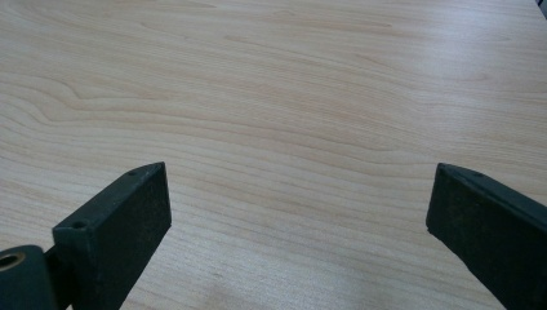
**Question:** Work out how far point (428, 149) is from the camera's viewpoint. (Unit: centimeters) A rough figure will do. Just the number.
**Answer:** 17

**Question:** I need to know: is point (44, 237) over 8 cm from the camera?
**Answer:** Yep

**Question:** how far away is point (426, 200) from the camera in this shot
(Unit: centimeters) A rough figure will do. Just the number.
**Answer:** 15

**Question:** Seen from the camera, which is farther off, point (176, 32) or point (363, 123)?
**Answer:** point (176, 32)

**Question:** In this picture, how far from the camera is point (155, 257)? (Unit: centimeters) A rough figure will do. Just the number.
**Answer:** 13

**Question:** What's the as-the-crow-flies distance from point (363, 123) to point (336, 199)? (Unit: centimeters) A rough figure will do. Just the number.
**Answer:** 6

**Question:** From the camera, how far is point (336, 199)? (Unit: centimeters) A rough figure will do. Just the number.
**Answer:** 15

